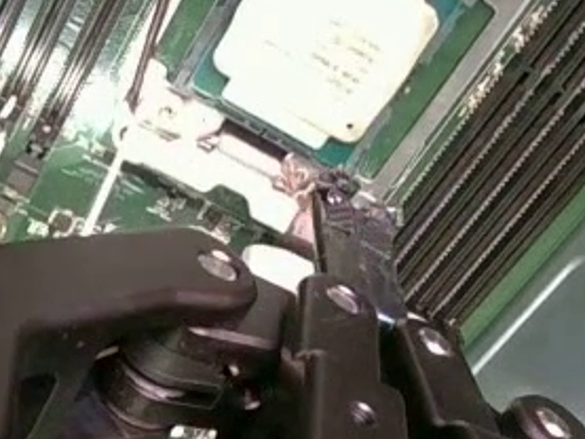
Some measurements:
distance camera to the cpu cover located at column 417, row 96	0.214 m.
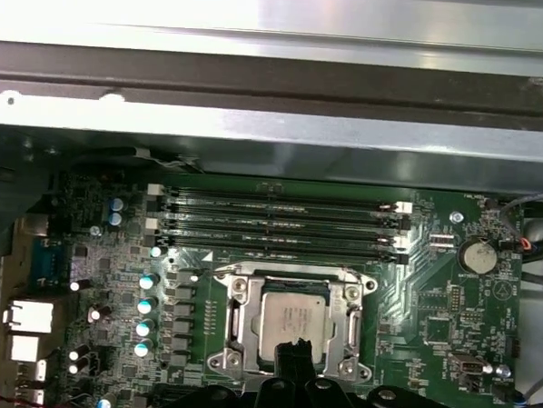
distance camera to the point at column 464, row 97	0.079 m.
